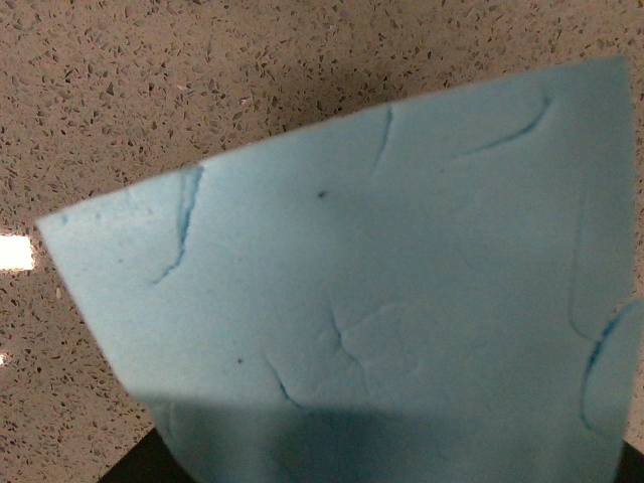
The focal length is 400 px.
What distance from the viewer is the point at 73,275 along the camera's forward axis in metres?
0.05

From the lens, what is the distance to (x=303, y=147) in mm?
46

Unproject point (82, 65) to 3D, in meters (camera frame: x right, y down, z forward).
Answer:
(-0.092, -0.070, 0.153)

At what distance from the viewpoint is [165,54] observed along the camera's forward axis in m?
0.15

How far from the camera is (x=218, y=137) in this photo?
0.522 feet

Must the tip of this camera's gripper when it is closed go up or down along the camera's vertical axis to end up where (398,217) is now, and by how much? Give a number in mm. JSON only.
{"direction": "up", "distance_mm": 22}

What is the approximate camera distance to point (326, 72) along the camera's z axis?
15.5 centimetres

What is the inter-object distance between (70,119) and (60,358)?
103 millimetres

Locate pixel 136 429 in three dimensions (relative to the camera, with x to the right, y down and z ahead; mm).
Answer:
(-85, 84, 184)

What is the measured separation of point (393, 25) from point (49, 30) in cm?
13.0

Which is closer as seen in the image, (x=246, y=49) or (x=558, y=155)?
(x=558, y=155)

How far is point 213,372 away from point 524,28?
0.17 metres

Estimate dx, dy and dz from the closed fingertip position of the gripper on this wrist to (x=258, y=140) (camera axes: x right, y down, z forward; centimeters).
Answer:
(-3.5, -6.1, 5.8)

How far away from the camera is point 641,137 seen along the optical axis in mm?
162

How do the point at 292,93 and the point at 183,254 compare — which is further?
the point at 292,93

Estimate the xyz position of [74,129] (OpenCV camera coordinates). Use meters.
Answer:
(-0.097, -0.047, 0.157)

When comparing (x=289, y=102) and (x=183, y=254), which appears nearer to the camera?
(x=183, y=254)

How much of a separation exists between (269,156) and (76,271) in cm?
2.8

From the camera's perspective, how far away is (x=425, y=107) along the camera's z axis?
0.05 metres

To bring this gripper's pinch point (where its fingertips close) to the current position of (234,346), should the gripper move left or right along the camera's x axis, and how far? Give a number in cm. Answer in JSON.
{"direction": "left", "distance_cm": 2.2}

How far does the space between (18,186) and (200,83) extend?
8.6cm

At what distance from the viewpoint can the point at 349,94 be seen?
0.16 m

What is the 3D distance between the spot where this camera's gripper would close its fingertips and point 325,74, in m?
0.10

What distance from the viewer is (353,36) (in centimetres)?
15.3

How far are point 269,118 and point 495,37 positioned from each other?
0.09m
